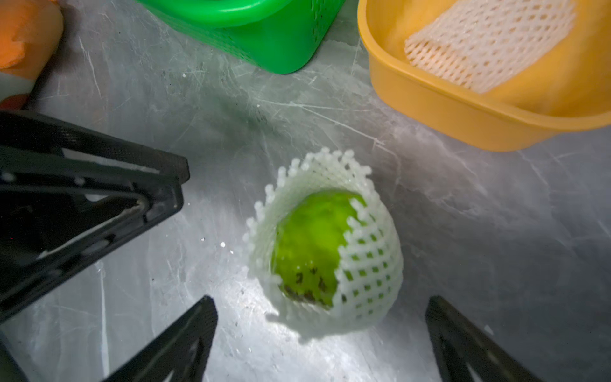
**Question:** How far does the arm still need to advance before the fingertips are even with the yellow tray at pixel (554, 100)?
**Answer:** Around 4.3 inches.

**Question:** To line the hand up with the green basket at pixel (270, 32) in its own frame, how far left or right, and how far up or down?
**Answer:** 1.3 inches to the left / 4.4 inches up.

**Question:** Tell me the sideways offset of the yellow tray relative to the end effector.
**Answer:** 7.1 inches to the right.

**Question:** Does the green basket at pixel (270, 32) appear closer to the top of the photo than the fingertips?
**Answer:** Yes.

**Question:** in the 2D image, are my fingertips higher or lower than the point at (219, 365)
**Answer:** Higher.

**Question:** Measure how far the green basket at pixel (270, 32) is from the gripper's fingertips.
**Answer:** Around 6.6 inches.

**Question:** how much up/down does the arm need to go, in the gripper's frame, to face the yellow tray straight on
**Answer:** 2.8 inches up.

